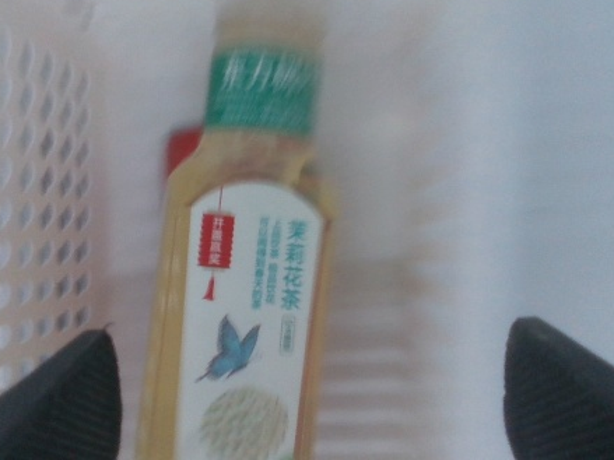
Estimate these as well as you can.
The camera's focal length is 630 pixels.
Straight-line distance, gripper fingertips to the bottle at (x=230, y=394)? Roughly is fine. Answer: Around 11 cm to the bottle at (x=230, y=394).
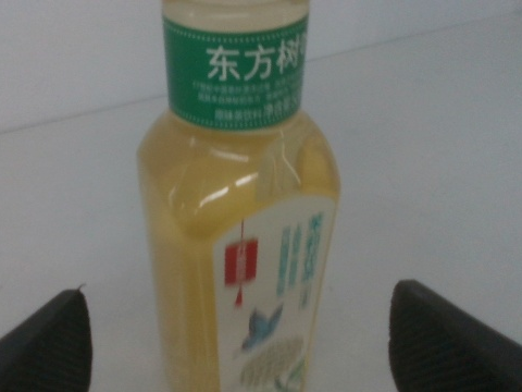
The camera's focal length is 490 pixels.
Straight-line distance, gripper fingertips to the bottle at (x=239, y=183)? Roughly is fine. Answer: Around 8 cm to the bottle at (x=239, y=183).
